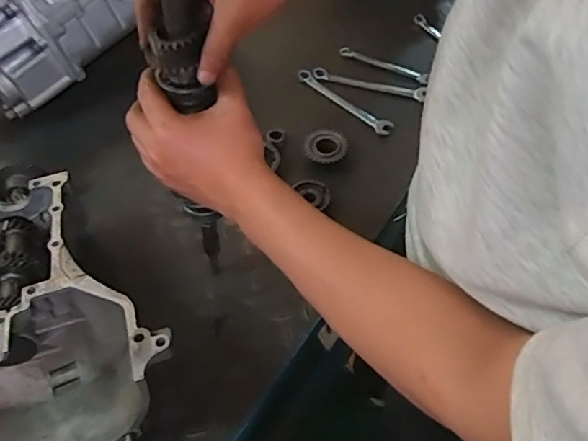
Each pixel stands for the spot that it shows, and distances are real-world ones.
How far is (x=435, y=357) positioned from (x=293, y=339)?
325 millimetres

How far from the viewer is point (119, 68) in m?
0.886

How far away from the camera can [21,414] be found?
0.582 meters

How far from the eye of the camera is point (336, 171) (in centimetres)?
74.7

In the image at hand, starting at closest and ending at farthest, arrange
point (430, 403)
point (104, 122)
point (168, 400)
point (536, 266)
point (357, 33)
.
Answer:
point (536, 266) < point (430, 403) < point (168, 400) < point (104, 122) < point (357, 33)

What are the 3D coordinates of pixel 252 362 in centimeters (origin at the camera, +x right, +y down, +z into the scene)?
(-4.7, 16.1, 60.8)

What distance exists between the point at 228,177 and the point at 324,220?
8.2cm

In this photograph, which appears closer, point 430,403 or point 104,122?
point 430,403

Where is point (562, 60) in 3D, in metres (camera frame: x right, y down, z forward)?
(0.090, -0.054, 0.181)

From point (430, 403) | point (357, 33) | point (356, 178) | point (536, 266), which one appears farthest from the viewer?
point (357, 33)

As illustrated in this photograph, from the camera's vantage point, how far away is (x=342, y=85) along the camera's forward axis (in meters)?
0.866

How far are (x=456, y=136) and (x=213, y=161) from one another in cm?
18.8

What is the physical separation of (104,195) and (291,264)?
1.490 ft

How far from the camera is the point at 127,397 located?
53.0 centimetres

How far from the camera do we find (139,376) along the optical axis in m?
0.461

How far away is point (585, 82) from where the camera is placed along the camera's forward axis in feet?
0.573

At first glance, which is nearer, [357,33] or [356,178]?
[356,178]

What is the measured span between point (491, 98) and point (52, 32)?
69.5 centimetres

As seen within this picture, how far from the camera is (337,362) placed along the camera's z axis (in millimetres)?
1041

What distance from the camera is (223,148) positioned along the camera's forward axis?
420 mm

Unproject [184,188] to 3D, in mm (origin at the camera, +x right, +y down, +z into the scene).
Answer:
(-91, -27, 448)

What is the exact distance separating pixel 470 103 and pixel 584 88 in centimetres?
11.8
